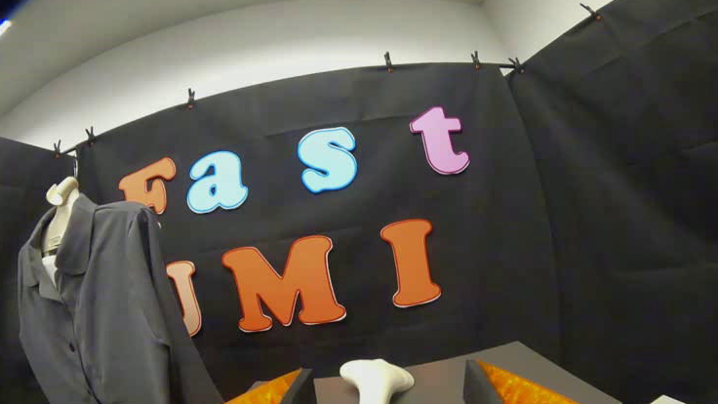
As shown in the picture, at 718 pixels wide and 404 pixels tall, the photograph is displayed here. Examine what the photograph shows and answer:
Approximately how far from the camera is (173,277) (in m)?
0.986

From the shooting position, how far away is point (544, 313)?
992 millimetres

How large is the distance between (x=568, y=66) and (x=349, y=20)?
1.185m

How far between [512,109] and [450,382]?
3.903ft

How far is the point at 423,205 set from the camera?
1.097 m

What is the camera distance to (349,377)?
1.397 ft

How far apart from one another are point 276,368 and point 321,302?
0.335 metres

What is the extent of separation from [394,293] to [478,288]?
311 millimetres

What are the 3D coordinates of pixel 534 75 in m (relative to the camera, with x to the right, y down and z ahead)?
(0.693, -0.627, 1.079)

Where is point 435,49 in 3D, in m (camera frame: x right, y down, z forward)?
(0.387, -0.967, 1.521)

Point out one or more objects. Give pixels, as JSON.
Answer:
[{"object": "pale hanger", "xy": [63, 195]}, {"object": "grey shirt", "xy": [90, 317]}]

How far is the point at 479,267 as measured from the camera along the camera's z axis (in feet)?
3.495

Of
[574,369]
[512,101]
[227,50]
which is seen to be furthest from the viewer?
[227,50]

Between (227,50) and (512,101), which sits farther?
(227,50)

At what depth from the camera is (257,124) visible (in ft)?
3.683

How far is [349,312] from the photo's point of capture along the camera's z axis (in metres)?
1.012

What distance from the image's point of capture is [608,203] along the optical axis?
80.5 cm

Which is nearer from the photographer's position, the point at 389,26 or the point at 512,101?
the point at 512,101
